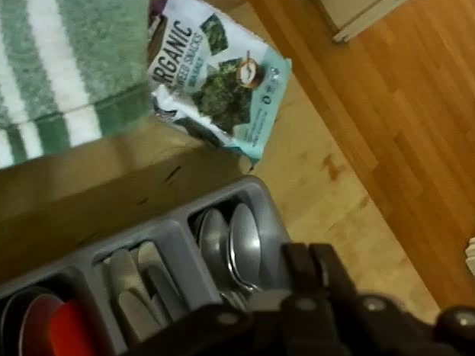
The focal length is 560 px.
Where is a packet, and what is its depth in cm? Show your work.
Position in the image: (221, 75)
Endpoints: (183, 129), (240, 24)
Size in the image = √((240 - 183)² + (129 - 24)²) = 119 px
Actual size ≈ 8.4 cm
Depth = focal length · actual size / size in the image = 560 · 8.4 / 119 = 39.5 cm
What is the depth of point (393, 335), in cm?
11.4
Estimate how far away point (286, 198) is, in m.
0.431
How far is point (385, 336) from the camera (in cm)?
11.3
